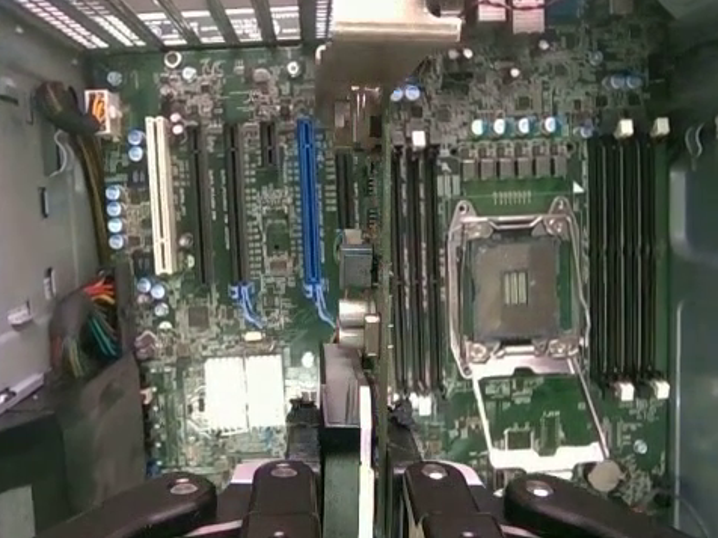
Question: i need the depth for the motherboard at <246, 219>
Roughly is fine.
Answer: The motherboard at <246, 219> lies at roughly 33 centimeters from the camera.

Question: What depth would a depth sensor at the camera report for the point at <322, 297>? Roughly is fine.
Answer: The point at <322, 297> lies at roughly 34 centimeters from the camera.

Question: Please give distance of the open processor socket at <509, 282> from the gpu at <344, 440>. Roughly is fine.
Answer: The direct distance between the open processor socket at <509, 282> and the gpu at <344, 440> works out to 23 centimeters.

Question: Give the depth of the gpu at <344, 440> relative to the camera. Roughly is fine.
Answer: The estimated depth of the gpu at <344, 440> from the camera is 13 centimeters.

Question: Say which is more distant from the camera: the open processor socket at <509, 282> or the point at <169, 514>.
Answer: Measured from the camera, the farther of the open processor socket at <509, 282> and the point at <169, 514> is the open processor socket at <509, 282>.

